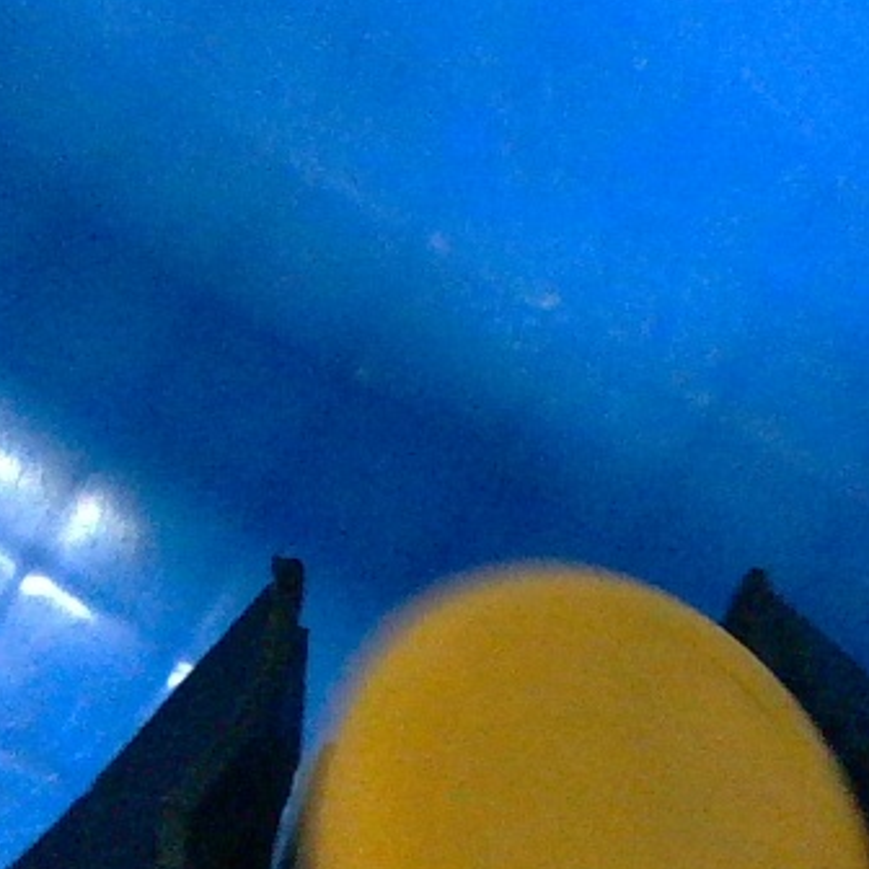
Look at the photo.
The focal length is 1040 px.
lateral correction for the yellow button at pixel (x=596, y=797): 0.3 cm right
